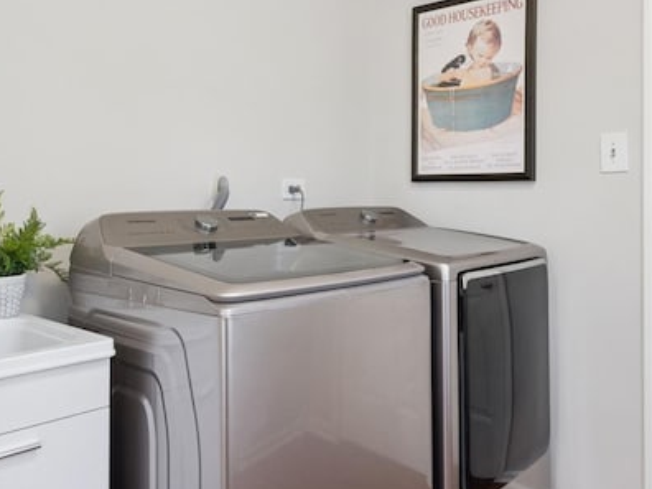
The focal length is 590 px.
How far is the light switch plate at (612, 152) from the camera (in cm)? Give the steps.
Endpoints: (614, 131), (614, 173)
True size ≈ 14.4 cm
Size in pixels = 173 − 131 = 42 px
Distance from the camera = focal length × true size ÷ size in pixels = 590 × 14.4 ÷ 42 = 202.3 cm
